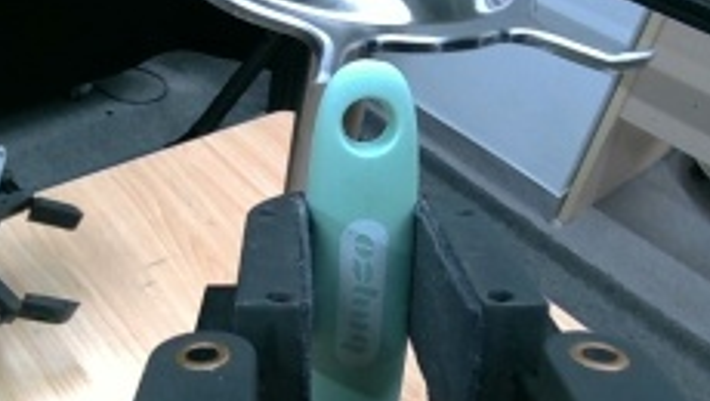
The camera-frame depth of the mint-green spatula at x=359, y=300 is 109 millimetres.
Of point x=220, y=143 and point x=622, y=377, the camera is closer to point x=622, y=377.
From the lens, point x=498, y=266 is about 86 millimetres away.
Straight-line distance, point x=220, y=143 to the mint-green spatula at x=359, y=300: 672 millimetres.
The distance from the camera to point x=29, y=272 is 563 millimetres.
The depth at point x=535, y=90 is 1625 millimetres.
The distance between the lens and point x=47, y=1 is 1563 millimetres.
